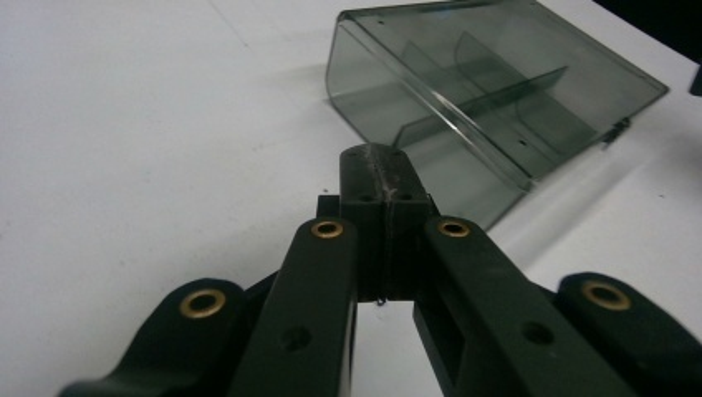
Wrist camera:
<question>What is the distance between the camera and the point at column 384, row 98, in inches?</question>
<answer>It's roughly 6.8 inches from the lens.</answer>
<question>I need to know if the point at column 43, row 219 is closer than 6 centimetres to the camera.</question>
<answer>no</answer>
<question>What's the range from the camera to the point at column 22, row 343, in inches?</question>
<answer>Around 4.1 inches.</answer>
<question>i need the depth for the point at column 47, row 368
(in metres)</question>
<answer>Roughly 0.103 metres from the viewpoint.</answer>
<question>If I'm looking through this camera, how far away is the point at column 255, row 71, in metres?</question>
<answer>Roughly 0.209 metres from the viewpoint.</answer>
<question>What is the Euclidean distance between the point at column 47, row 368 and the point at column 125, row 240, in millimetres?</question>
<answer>I'd say 44 millimetres.</answer>
